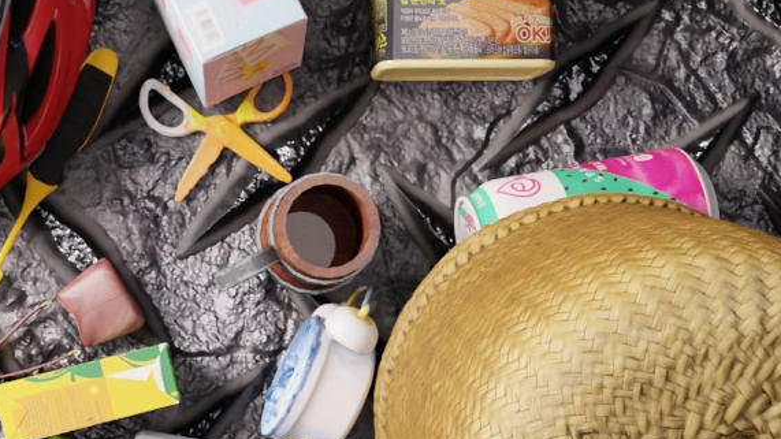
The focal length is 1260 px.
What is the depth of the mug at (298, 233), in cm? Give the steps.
Endpoints: (216, 282), (373, 200)
Physical size ~ 11.8 cm
Apparent size = sqrt((373 - 216)**2 + (282 - 200)**2) = 177 px
Distance = focal length * physical size / apparent size = 1260 * 11.8 / 177 = 84.0 cm
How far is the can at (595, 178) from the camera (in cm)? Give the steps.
Endpoints: (453, 205), (710, 181)
Physical size ~ 17.9 cm
Apparent size = sqrt((710 - 453)**2 + (205 - 181)**2) = 258 px
Distance = focal length * physical size / apparent size = 1260 * 17.9 / 258 = 87.4 cm
